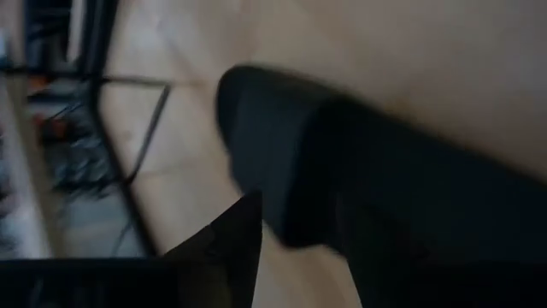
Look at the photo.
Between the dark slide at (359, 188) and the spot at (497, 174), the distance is 65 mm.
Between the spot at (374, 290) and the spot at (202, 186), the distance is 260 mm.
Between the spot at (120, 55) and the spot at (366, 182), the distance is 433 mm.
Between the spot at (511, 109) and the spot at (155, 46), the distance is 359 mm.
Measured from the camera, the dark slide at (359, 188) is 159 mm away.
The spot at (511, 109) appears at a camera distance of 124 mm.
